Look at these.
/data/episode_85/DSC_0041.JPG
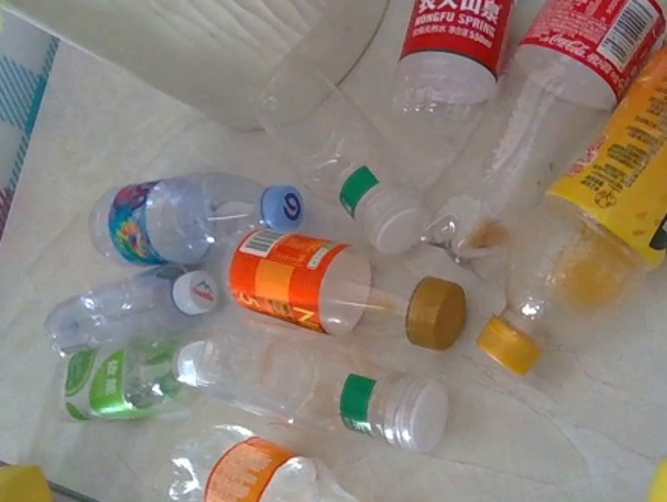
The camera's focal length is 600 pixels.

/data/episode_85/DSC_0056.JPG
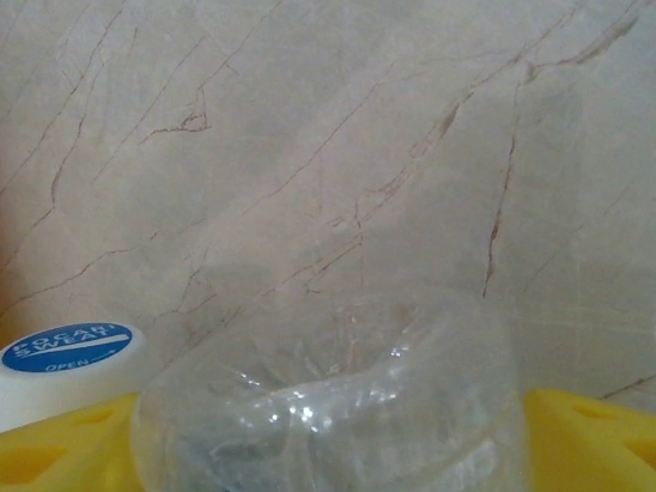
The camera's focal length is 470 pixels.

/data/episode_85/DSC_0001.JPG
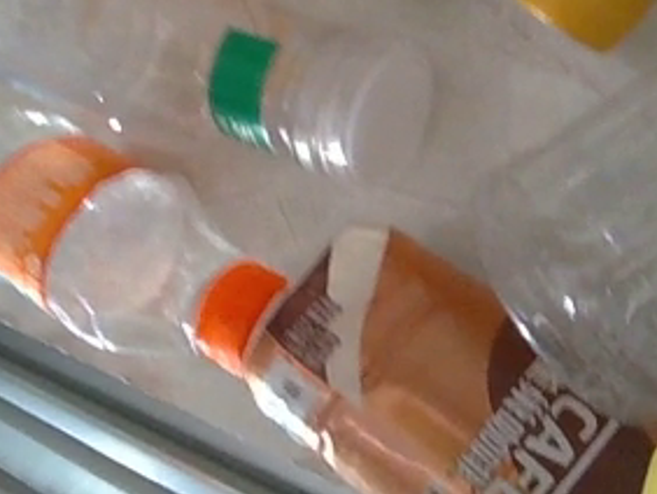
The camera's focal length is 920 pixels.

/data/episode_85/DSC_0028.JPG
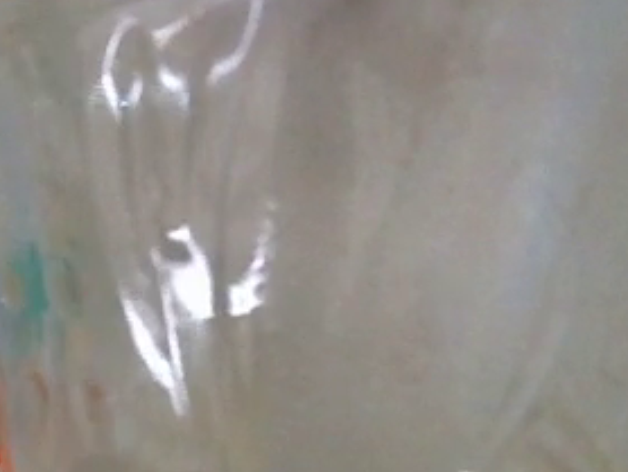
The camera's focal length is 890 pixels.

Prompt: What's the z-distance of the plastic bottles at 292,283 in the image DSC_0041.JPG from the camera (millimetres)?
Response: 363mm

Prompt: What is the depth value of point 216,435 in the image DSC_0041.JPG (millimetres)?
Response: 404mm

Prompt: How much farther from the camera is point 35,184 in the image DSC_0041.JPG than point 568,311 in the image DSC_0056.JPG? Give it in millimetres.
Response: 643mm

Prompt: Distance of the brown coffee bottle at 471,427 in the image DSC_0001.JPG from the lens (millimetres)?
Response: 204mm

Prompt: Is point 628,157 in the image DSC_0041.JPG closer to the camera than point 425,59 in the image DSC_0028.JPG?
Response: No

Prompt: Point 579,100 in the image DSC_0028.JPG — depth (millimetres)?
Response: 187mm

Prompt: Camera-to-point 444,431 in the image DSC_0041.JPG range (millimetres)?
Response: 341mm

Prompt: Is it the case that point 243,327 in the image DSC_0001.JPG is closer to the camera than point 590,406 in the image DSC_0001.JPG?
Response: No

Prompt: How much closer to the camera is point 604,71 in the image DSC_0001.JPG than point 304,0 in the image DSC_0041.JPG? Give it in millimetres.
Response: 174mm

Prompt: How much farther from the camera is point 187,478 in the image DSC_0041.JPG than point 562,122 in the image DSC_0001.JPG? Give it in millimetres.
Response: 137mm

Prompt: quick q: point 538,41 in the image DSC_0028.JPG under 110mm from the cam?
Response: No

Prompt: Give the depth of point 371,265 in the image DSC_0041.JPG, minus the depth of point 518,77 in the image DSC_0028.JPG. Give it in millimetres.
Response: 190mm

